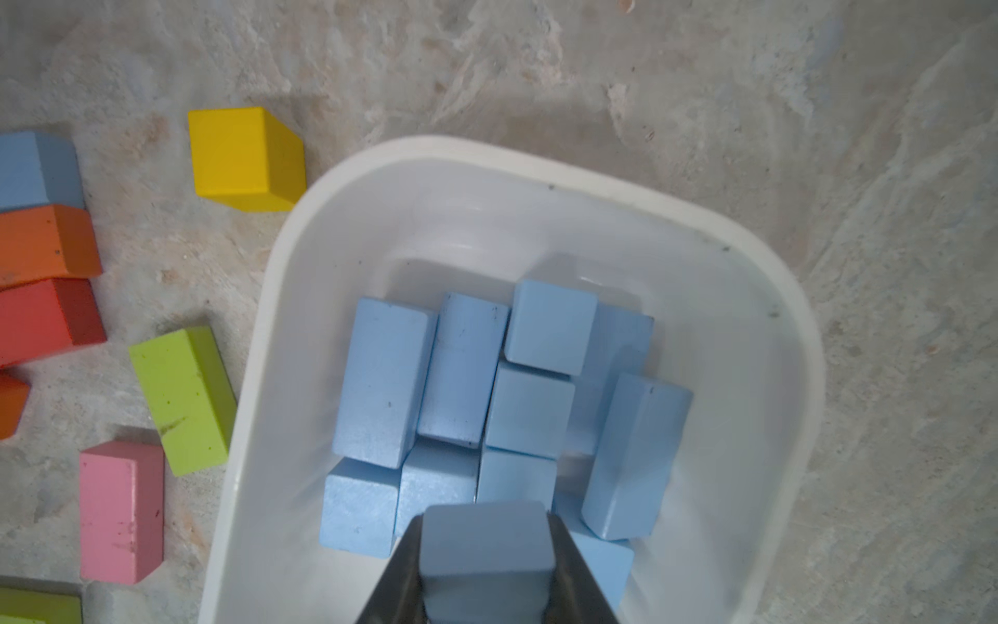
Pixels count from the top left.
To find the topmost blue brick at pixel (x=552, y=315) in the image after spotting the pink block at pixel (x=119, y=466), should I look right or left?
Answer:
Right.
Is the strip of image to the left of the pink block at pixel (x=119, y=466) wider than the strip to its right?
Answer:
No.
